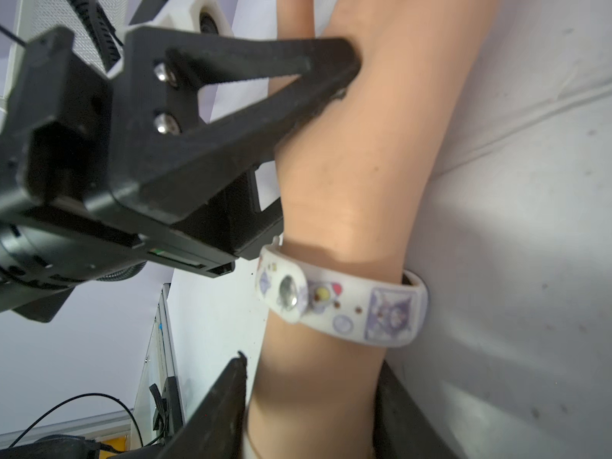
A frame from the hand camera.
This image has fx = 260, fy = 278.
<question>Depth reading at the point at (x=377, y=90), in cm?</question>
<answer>6.4 centimetres.</answer>
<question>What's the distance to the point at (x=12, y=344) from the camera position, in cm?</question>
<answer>44.3 centimetres.</answer>
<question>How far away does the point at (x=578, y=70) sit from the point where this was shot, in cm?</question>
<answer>6.8 centimetres.</answer>
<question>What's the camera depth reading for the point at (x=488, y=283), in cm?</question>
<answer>7.9 centimetres.</answer>
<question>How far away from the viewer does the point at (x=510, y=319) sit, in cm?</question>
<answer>7.4 centimetres.</answer>
